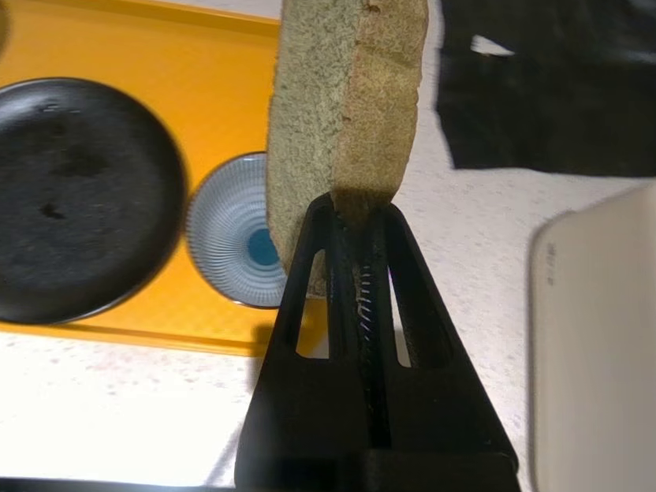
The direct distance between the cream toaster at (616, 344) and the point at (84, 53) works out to 46.9 centimeters.
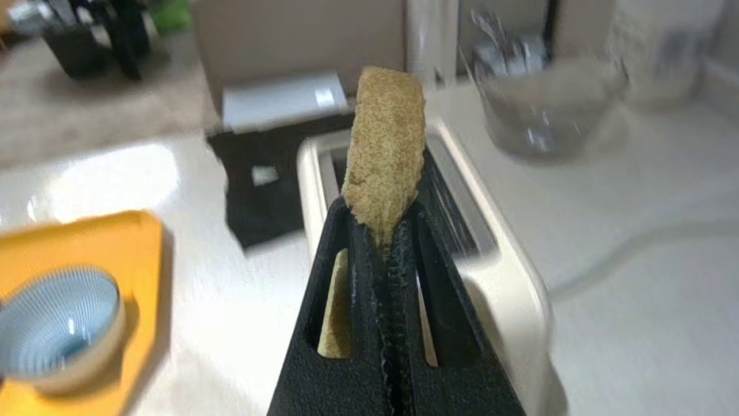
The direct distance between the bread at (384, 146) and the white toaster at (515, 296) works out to 18.0 centimeters.
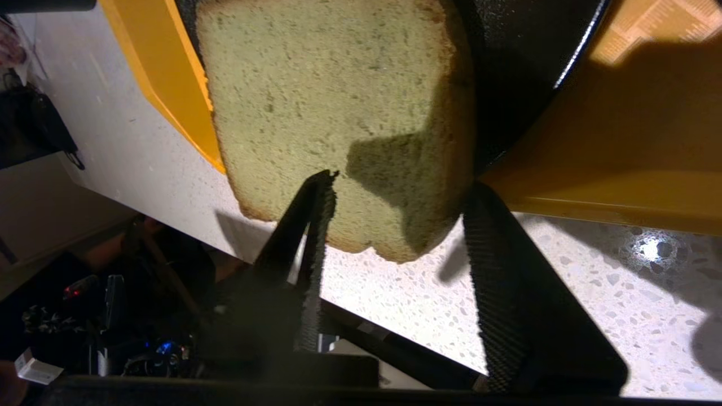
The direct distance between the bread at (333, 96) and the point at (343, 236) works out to 5.3 centimeters.
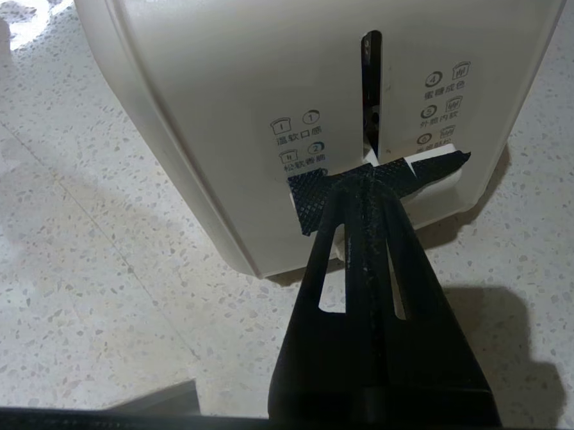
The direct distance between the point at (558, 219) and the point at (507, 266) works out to 4.3 centimeters.
